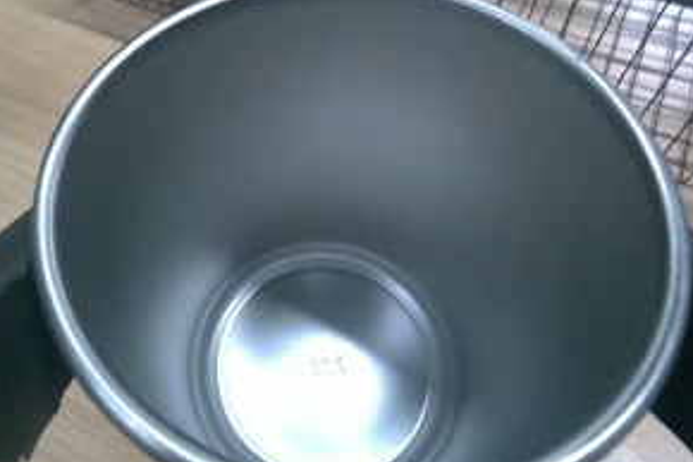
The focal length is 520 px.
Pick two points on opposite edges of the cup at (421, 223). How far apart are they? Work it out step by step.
Real span ~ 8.1 cm
Endpoints: (34, 223), (684, 223)
Span in pixels = 684 - 34 = 650 px
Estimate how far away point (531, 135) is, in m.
0.086
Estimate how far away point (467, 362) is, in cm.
9.8
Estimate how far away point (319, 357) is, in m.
0.107
